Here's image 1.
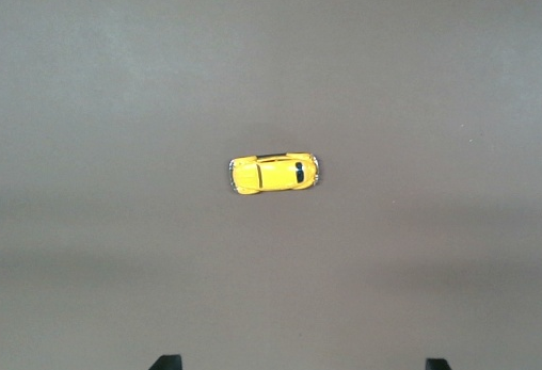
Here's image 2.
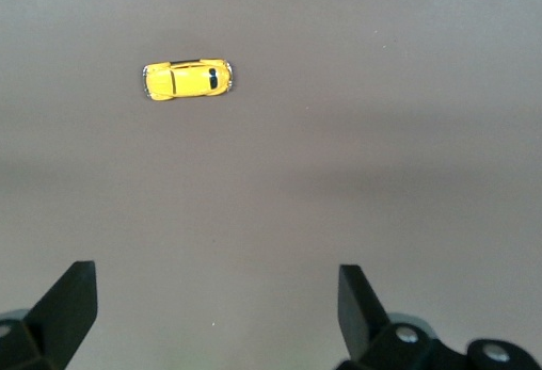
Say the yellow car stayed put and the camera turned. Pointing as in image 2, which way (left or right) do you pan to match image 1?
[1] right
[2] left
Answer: 2
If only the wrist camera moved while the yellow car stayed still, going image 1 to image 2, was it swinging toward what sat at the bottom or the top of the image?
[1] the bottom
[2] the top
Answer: 1
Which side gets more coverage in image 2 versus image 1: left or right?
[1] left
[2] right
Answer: 2
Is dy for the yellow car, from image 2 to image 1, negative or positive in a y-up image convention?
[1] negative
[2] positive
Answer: 1
